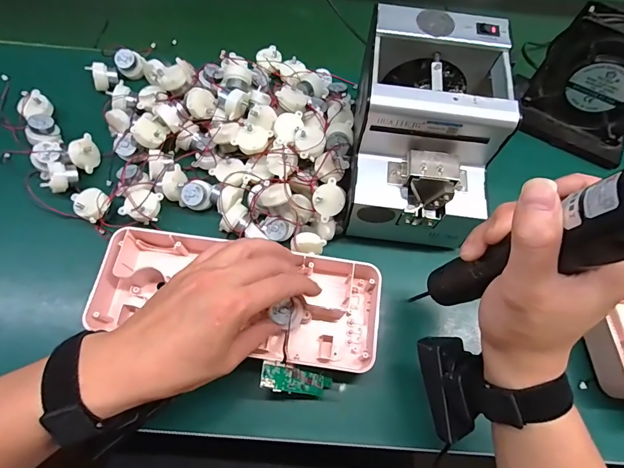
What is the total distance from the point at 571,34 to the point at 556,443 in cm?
39.4

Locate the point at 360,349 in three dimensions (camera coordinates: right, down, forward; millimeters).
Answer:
(47, 110, 365)

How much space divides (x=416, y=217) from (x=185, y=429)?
27.7cm

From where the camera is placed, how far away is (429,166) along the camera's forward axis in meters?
0.331

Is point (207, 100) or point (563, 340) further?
point (207, 100)

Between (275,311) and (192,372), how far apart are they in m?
0.099

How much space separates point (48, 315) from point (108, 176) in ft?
0.508

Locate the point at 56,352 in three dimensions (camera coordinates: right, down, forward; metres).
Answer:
(-0.170, 0.079, 0.260)

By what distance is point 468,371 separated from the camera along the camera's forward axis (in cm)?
26.5

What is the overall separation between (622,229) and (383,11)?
0.896ft

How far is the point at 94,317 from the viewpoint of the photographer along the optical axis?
339 mm

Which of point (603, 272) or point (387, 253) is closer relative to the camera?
point (603, 272)

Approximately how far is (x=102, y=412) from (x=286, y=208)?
22.8 centimetres

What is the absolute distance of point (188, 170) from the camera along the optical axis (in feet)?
1.422

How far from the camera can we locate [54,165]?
40.6 centimetres

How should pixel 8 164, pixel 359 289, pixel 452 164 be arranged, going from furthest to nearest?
pixel 8 164, pixel 359 289, pixel 452 164

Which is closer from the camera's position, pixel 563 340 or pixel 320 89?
pixel 563 340

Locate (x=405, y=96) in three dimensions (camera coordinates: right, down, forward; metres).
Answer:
(0.077, -0.113, 0.308)

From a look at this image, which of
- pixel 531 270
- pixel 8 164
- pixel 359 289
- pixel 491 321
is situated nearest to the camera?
pixel 531 270

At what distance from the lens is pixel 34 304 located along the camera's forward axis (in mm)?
384

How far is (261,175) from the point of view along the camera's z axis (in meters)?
0.407

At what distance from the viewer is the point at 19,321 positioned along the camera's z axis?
0.378m

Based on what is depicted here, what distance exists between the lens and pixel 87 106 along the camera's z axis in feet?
1.540
